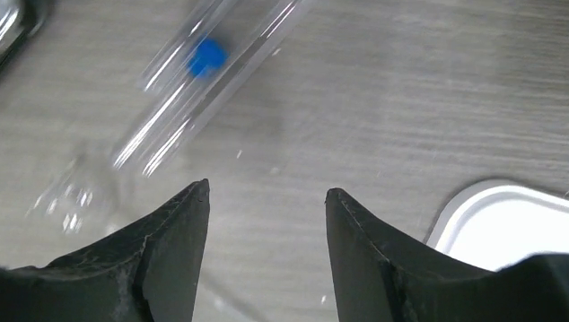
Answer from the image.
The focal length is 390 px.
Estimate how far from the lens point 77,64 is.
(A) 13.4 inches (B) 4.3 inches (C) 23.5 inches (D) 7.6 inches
D
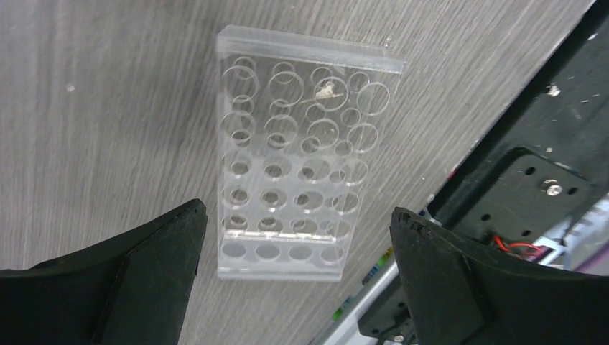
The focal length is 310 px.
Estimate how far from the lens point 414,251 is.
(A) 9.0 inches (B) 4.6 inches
B
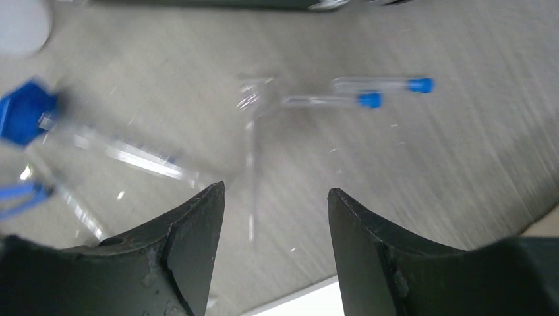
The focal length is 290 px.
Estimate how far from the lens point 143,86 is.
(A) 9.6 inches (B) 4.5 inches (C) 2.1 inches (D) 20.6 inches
A
